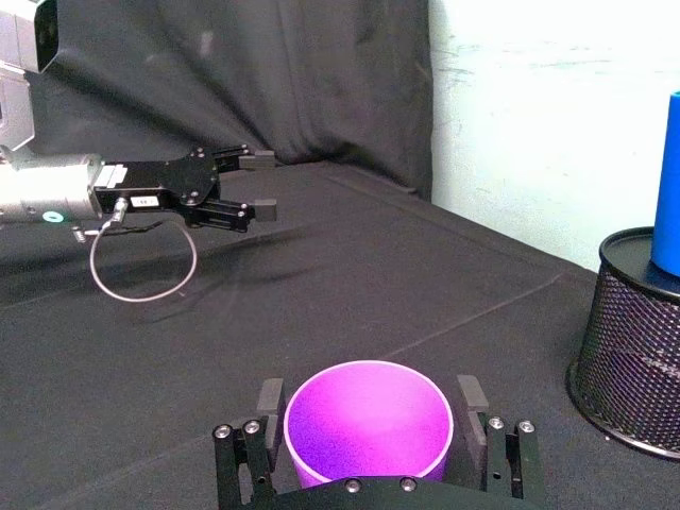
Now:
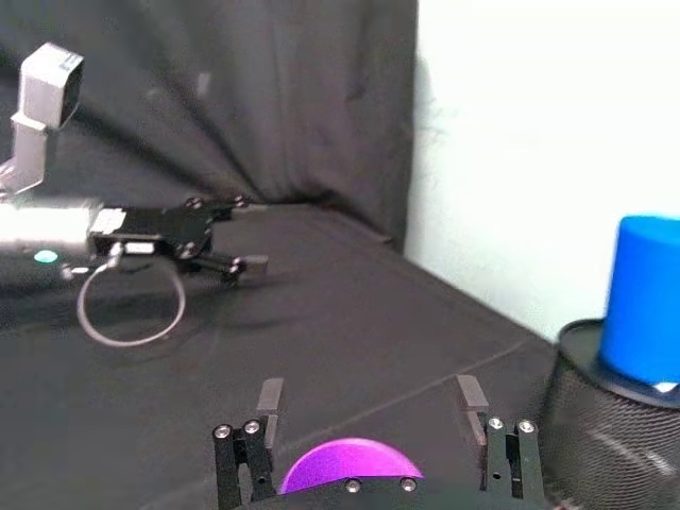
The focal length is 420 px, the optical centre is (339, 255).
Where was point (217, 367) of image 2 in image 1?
[234, 319]
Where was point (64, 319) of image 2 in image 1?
[87, 284]
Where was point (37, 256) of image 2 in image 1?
[45, 217]
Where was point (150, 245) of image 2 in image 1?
[154, 198]
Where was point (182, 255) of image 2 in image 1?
[186, 204]
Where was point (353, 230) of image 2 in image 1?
[373, 181]
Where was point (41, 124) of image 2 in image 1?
[20, 69]
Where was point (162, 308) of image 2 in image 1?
[179, 266]
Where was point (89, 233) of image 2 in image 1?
[92, 189]
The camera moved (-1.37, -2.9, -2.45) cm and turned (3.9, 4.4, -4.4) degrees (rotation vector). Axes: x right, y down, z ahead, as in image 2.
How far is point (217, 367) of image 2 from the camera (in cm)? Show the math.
In image 1: (234, 319)
Lens distortion: small
Corrected for the turn = (234, 319) rotated by (-3.9, -4.4, 4.4) degrees = (192, 341)
Disparity in y = 341 - 367 = -26 px
Pixels from centre = 341 - 255 = 86 px
Depth = (focal length * move down - pixels from centre * move ahead) / disparity = (420 * (-2.9) - 86 * (-2.45)) / (-26) = (-1218 - (-210.7)) / (-26) = -1007.3 / (-26) = 38.7 cm
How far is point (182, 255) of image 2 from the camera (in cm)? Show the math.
In image 1: (186, 204)
Lens distortion: small
Corrected for the turn = (186, 204) rotated by (-3.9, -4.4, 4.4) degrees = (153, 219)
Disparity in y = 219 - 255 = -36 px
Pixels from centre = 219 - 255 = -36 px
Depth = (focal length * move down - pixels from centre * move ahead) / disparity = (420 * (-2.9) - (-36) * (-2.45)) / (-36) = (-1218 - 88.2) / (-36) = -1306.2 / (-36) = 36.3 cm
